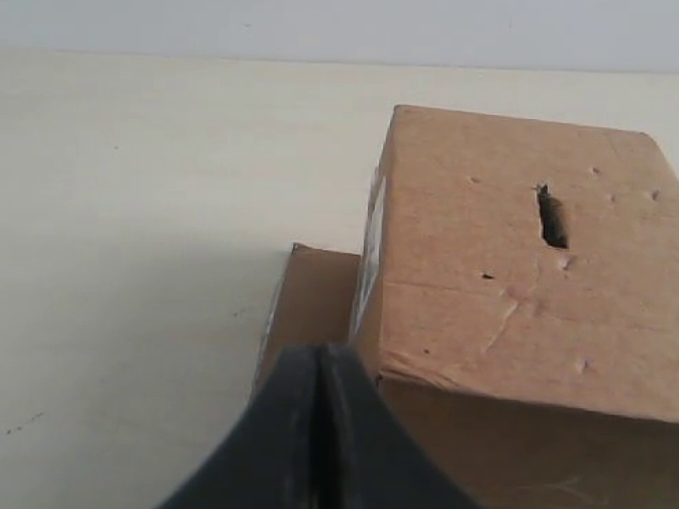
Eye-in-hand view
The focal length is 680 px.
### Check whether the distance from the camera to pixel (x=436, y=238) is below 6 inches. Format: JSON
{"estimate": false}

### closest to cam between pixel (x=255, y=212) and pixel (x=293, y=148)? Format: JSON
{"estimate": "pixel (x=255, y=212)"}

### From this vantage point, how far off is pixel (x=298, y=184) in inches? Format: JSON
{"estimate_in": 19.3}

